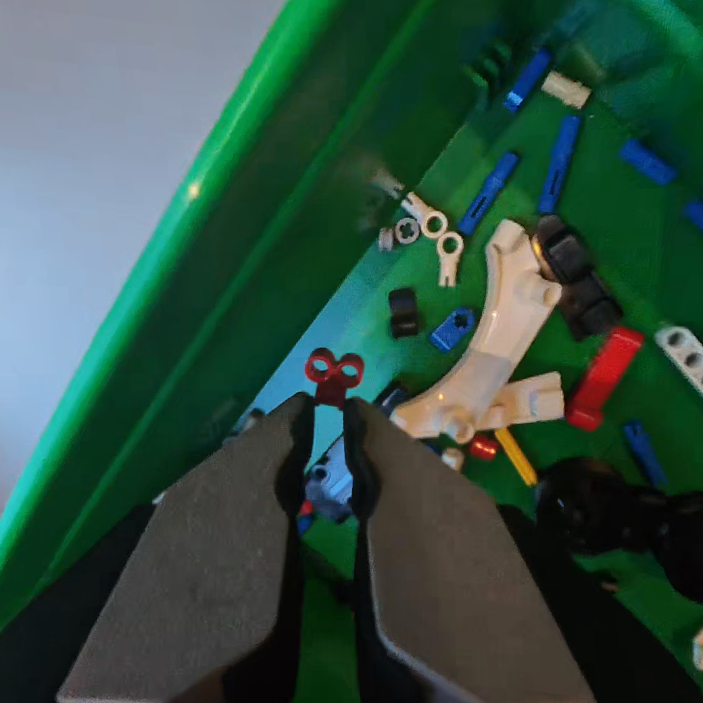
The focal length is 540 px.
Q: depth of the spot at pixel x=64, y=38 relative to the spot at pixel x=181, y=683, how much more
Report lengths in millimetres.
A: 141 millimeters.
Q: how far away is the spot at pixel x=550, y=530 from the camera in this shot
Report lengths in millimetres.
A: 176 millimeters.
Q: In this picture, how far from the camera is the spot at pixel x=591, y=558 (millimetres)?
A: 186 millimeters.
